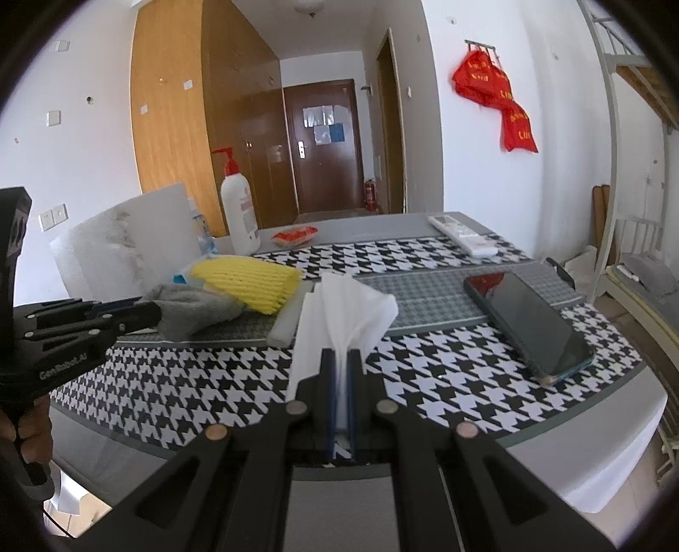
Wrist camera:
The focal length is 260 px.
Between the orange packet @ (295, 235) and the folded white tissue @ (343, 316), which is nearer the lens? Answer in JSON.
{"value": "folded white tissue"}
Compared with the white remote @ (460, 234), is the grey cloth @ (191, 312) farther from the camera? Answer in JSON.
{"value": false}
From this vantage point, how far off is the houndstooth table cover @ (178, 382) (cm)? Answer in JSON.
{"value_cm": 19.4}
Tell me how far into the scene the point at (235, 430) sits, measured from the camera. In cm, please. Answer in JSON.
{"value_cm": 6.5}
